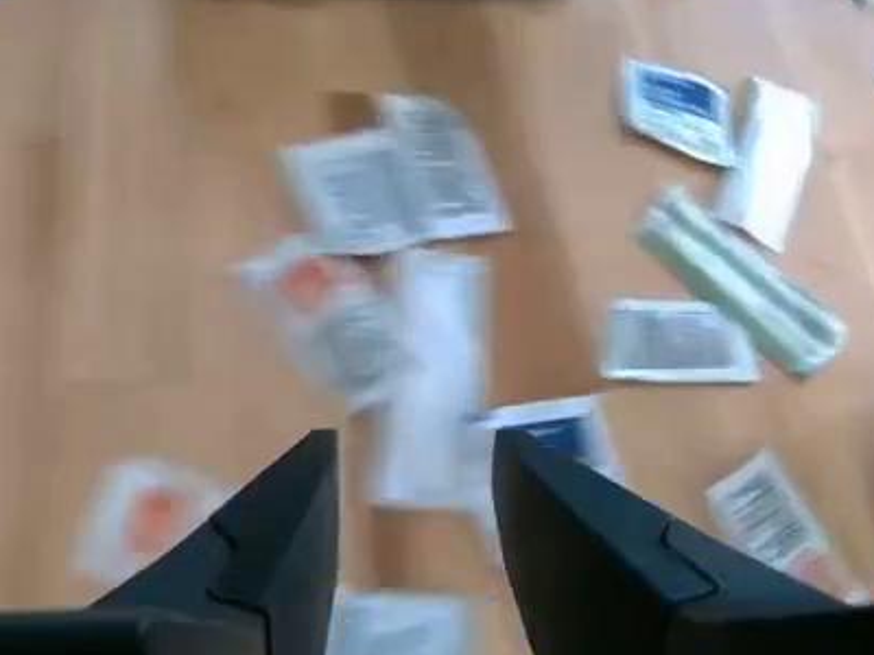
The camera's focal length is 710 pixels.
With a dark bar growing down from the image's top, would the small pale packet at 678,343 stay uncovered longer than the white packet at 761,193?
Answer: Yes.
Cropping in from just one edge, from which edge, bottom or top, would the small pale packet at 678,343 survive longer than the white packet at 761,193?
Answer: Top.
